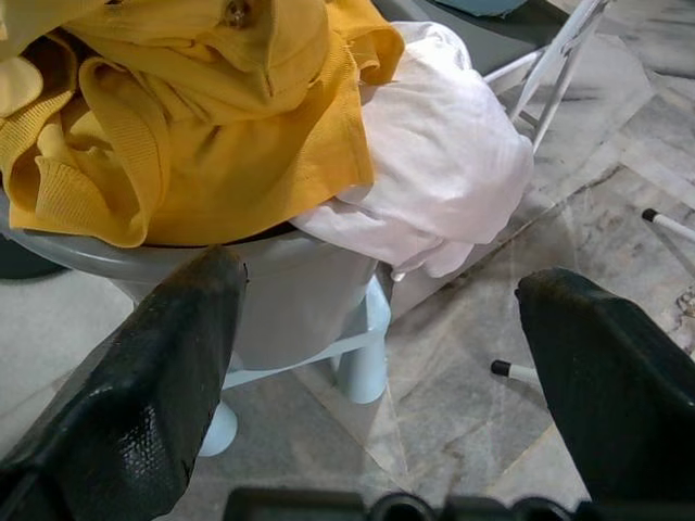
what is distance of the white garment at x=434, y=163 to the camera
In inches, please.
9.4 inches
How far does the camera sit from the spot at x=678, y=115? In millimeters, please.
1197 millimeters
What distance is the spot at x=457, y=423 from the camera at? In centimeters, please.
76.7 centimeters
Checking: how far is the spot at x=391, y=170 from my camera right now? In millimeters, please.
231 millimeters
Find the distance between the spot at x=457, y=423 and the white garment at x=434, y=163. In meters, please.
0.644 meters
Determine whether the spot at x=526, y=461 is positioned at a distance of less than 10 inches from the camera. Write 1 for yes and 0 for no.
0
